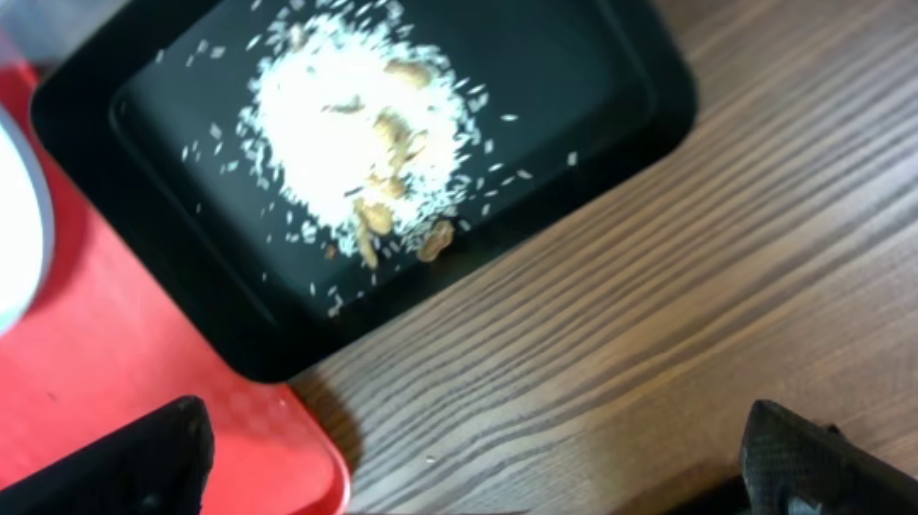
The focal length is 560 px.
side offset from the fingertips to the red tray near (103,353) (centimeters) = left 23.5
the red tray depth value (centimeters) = 34.4
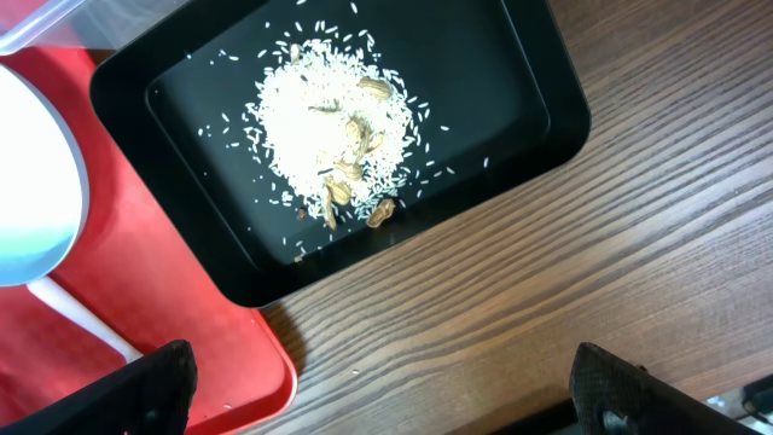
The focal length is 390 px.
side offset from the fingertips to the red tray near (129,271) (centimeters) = left 21.2
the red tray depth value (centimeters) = 32.4
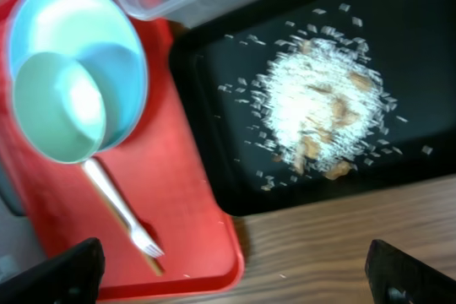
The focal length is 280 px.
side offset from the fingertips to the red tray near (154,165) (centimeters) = left 10.0
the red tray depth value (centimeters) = 33.4
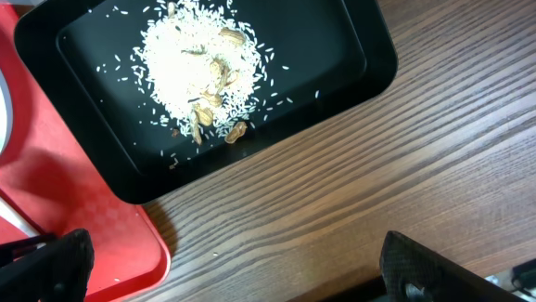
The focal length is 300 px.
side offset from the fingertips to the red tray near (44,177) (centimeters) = left 21.0
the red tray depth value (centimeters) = 32.5
